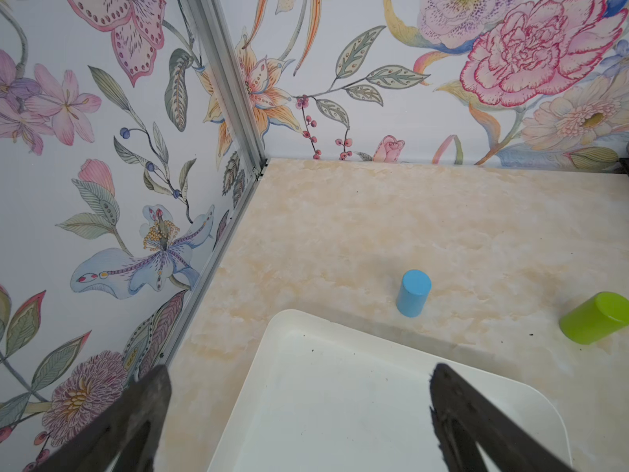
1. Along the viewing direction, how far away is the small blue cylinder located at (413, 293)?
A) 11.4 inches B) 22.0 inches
A)
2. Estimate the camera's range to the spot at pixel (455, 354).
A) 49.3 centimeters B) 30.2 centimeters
B)
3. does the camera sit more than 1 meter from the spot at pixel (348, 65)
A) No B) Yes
A)
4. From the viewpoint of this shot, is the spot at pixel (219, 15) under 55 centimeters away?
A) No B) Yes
B)
